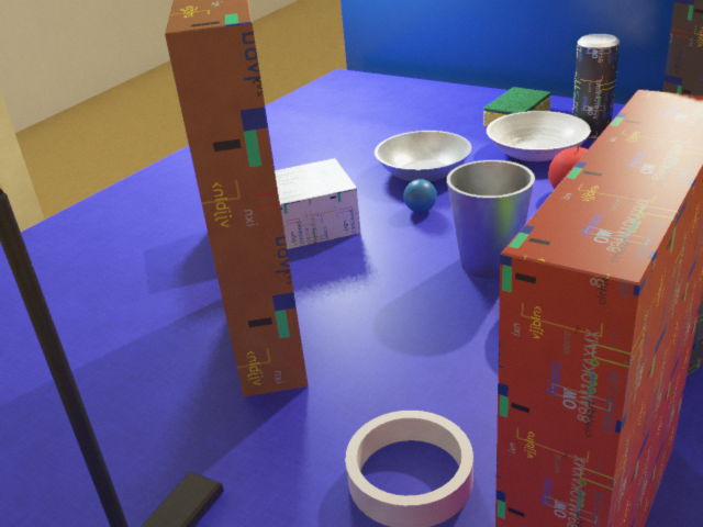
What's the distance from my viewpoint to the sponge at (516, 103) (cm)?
110.1 centimeters
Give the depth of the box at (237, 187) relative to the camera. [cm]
54.5 centimeters
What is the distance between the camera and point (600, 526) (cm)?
34.5 centimeters
